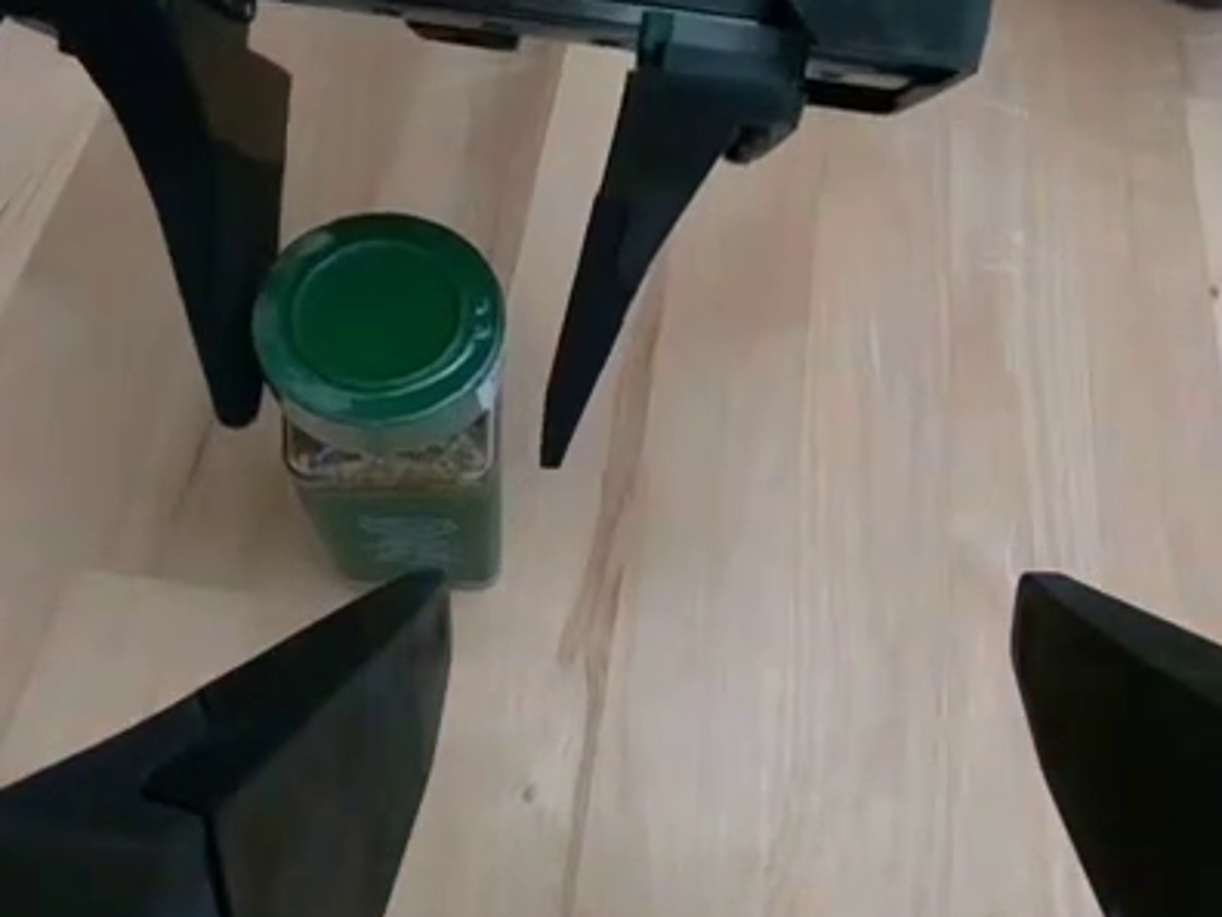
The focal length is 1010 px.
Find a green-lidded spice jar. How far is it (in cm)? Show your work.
Location: (381, 291)
Edge pixels: (280, 396), (496, 401)
Span in the image = sqrt((496 - 280)^2 + (401 - 396)^2) = 216 px
True span: about 3.7 cm
Depth = focal length * true span / span in the image = 1010 * 3.7 / 216 = 17.3 cm
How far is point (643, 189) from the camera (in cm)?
17.3
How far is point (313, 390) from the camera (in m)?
0.17
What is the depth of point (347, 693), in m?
0.08
